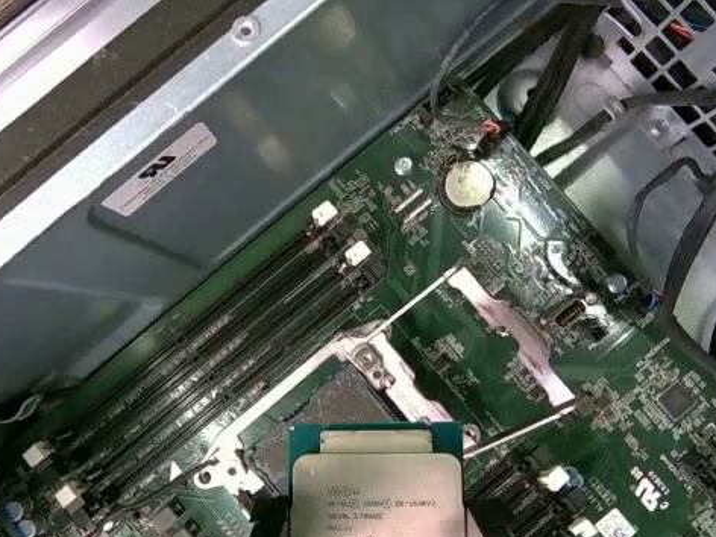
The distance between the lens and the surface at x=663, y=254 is 266 mm.
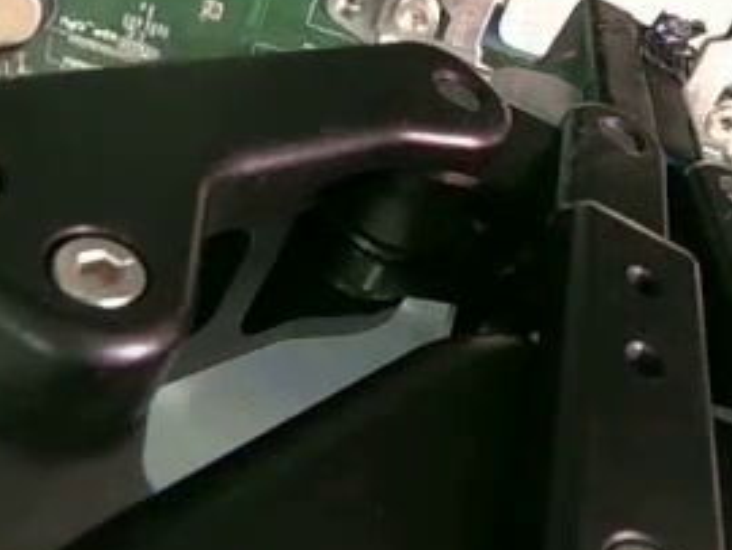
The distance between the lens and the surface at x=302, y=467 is 73 mm.
